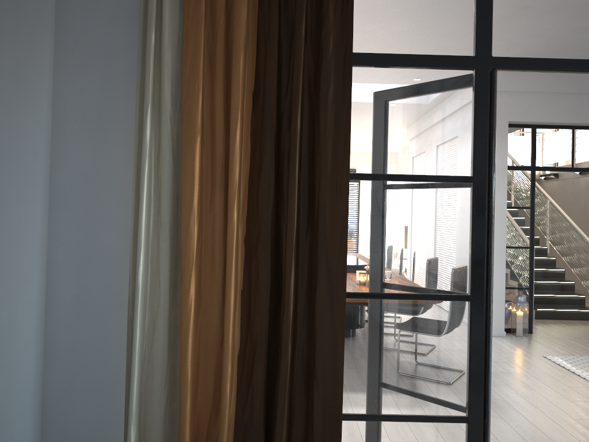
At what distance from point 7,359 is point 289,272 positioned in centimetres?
99

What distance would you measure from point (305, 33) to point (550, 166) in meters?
5.75

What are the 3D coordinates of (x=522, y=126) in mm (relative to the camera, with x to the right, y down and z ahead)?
(2958, -1054, 6612)

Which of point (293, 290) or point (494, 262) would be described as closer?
point (293, 290)

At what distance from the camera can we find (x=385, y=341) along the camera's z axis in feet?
7.23

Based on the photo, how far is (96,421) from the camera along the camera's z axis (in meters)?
1.96

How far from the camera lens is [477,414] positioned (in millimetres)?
2191

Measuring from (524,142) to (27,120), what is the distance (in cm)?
624

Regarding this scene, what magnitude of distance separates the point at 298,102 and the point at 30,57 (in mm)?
965

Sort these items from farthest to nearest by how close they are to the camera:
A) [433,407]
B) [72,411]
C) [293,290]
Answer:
[433,407] > [72,411] > [293,290]

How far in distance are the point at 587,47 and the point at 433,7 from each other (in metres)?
0.70

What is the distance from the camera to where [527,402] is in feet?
13.3

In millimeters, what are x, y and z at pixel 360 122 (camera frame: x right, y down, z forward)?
(289, -371, 2217)

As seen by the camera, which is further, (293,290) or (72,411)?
(72,411)

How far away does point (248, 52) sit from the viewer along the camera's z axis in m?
1.94

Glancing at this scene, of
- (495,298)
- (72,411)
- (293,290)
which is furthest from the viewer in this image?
(495,298)

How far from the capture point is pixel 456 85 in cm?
222

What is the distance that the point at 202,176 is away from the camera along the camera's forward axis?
6.27ft

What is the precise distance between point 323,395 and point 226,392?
345 mm

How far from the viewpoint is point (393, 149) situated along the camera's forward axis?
87.2 inches

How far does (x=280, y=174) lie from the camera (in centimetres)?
192

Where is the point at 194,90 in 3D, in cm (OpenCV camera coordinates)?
(-37, -43, 189)

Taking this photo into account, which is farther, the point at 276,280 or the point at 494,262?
the point at 494,262
